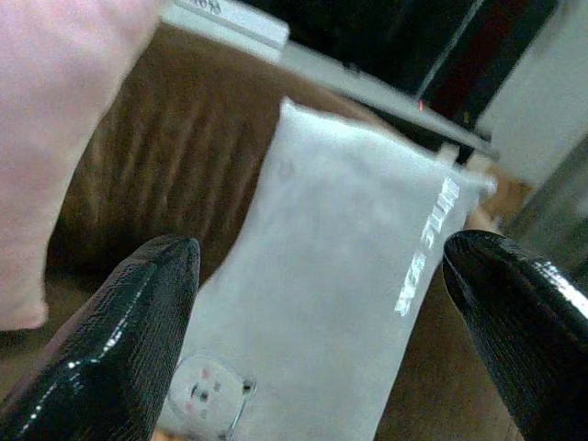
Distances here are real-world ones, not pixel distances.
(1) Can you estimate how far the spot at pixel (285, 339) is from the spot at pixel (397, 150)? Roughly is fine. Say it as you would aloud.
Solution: twenty-four centimetres
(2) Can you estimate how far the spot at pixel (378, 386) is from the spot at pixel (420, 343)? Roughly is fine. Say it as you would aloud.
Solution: eight centimetres
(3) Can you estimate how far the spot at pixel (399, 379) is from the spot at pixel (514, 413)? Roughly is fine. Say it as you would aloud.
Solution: thirty-nine centimetres
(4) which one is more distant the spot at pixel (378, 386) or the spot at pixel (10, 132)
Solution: the spot at pixel (378, 386)
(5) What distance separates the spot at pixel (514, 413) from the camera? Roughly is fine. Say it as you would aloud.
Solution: seven centimetres
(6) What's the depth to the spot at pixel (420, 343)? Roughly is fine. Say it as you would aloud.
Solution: forty-three centimetres
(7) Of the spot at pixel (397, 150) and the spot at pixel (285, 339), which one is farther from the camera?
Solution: the spot at pixel (397, 150)
